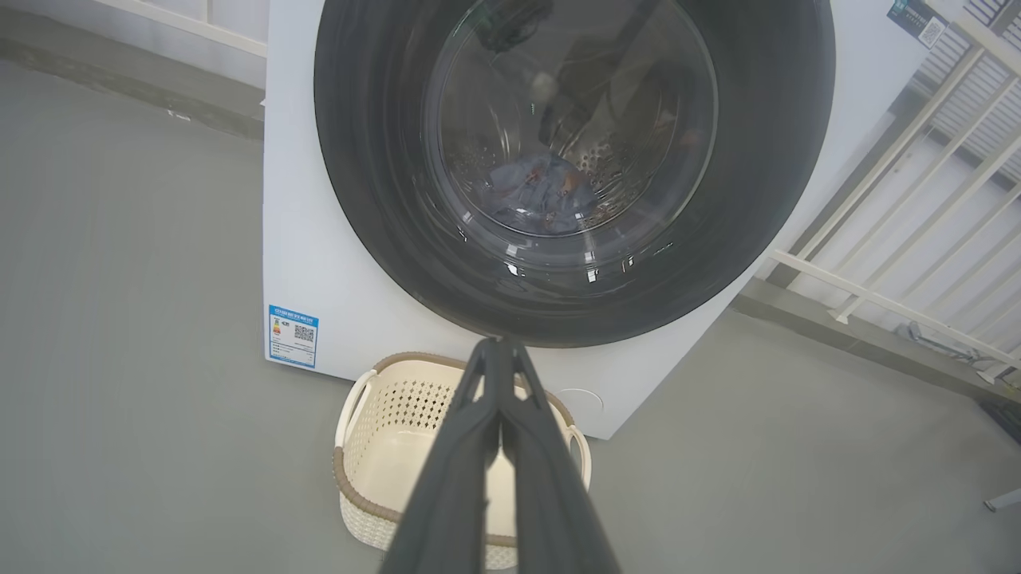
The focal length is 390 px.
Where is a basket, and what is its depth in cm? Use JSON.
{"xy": [402, 393], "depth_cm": 52.0}
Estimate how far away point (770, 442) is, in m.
0.824
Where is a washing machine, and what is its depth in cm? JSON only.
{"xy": [437, 194], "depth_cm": 42.1}
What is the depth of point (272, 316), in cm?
50.7
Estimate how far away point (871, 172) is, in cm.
118.3
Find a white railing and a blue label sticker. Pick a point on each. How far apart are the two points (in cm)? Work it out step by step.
White railing: at (888, 226), depth ≈ 127.2 cm
Blue label sticker: at (292, 325), depth ≈ 51.3 cm
Offset in the image plane ≈ 159.7 cm
Depth offset = 127.2 - 51.3 = 75.9 cm
Straight-line distance = √(offset in the image plane² + depth offset²) = √(159.7² + 75.9²) = 176.8 cm
